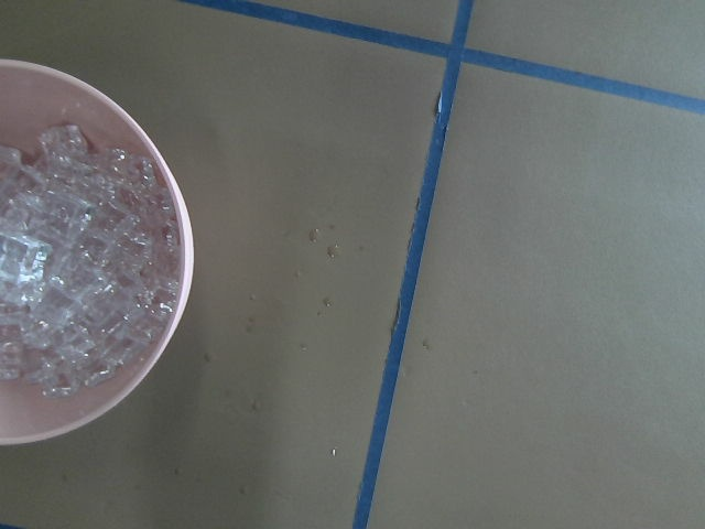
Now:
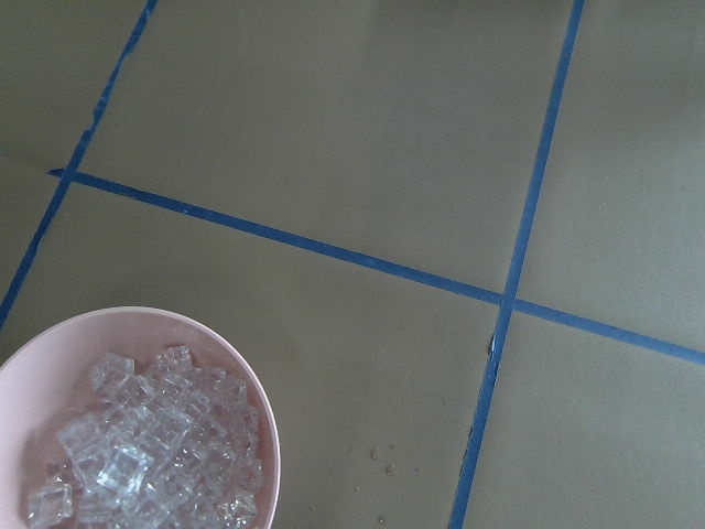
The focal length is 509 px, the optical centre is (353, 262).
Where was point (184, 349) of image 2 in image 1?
[73, 130]
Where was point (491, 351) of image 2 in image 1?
[438, 111]
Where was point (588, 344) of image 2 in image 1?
[549, 95]
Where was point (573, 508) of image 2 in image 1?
[529, 272]
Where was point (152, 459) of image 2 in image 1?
[48, 246]
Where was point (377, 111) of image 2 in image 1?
out of view
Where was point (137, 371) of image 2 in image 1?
[24, 162]
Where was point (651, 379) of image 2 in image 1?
[618, 129]
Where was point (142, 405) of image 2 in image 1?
[32, 194]
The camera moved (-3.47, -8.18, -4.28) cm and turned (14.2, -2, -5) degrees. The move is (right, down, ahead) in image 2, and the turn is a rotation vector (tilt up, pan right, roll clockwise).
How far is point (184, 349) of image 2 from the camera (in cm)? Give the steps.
Match in image 1: (73, 130)
Lens distortion: small
Without the rotation = (73, 130) rotated by (-14.2, 2, 5) degrees = (112, 238)
Shift in y = 238 - 349 = -111 px
Pixels from centre = 238 - 262 = -24 px
Depth = (focal length * move down - pixels from centre * move ahead) / shift = (509 * (-8.18) - (-24) * (-4.28)) / (-111) = (-4163.62 - 102.72) / (-111) = -4266.34 / (-111) = 38.4 cm
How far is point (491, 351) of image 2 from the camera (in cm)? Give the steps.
Match in image 1: (438, 111)
Lens distortion: small
Without the rotation = (438, 111) rotated by (-14.2, 2, 5) degrees = (460, 249)
Shift in y = 249 - 351 = -102 px
Pixels from centre = 249 - 262 = -13 px
Depth = (focal length * move down - pixels from centre * move ahead) / shift = (509 * (-8.18) - (-13) * (-4.28)) / (-102) = (-4163.62 - 55.64) / (-102) = -4219.26 / (-102) = 41.4 cm
